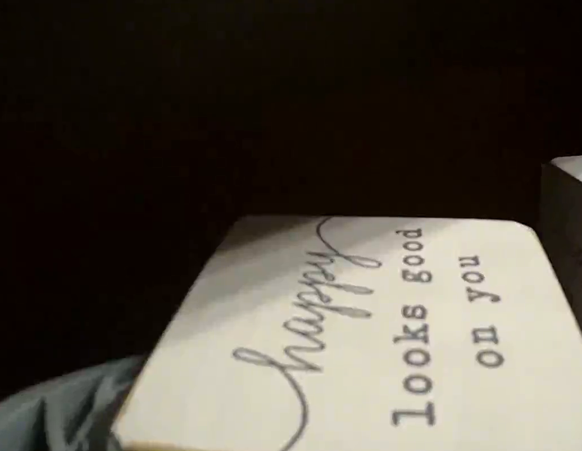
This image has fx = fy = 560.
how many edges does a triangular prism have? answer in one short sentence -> a triangular prism has nine edges.
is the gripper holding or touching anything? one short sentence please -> i can't see the gripper's fingers or jaws in the photo, so i can't tell if it's holding anything.
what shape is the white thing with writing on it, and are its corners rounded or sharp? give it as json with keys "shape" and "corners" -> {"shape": "rectangular", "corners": "rounded"}
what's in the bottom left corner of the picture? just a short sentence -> it looks like some crumpled grey-green fabric.
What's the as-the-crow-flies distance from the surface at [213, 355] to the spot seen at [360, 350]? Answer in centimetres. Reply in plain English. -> The spot seen at [360, 350] lies at a distance from the surface at [213, 355] of about 2.6 centimetres.
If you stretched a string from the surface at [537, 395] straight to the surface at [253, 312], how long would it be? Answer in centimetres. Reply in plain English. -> As the crow flies, the surface at [537, 395] to the surface at [253, 312] is 5.4 centimetres.
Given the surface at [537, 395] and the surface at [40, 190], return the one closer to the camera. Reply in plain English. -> Of the surface at [537, 395] and the surface at [40, 190], the one in front from the camera's view is the surface at [537, 395].
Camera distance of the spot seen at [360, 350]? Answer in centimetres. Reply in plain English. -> In this image, the depth of the spot seen at [360, 350] is roughly 9.7 centimetres.
